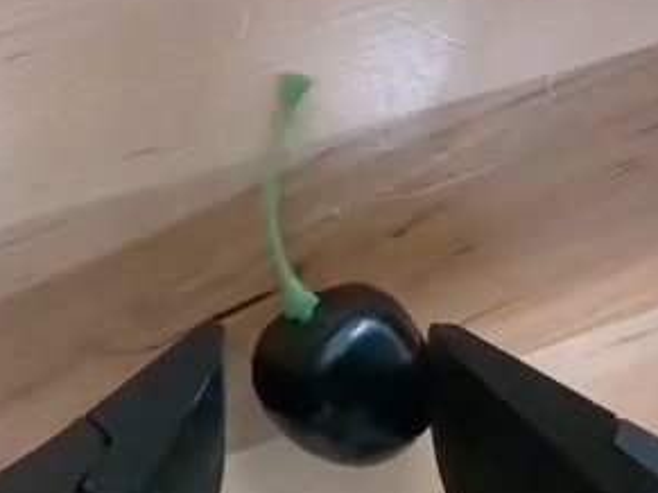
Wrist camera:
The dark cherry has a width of 2.5cm.
